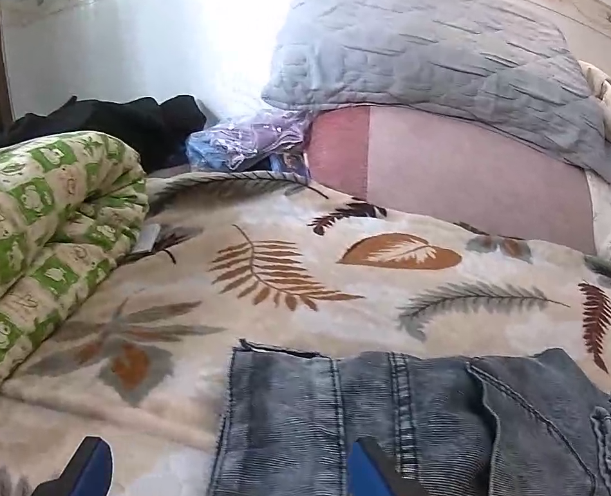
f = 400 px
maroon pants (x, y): can't see any maroon pants
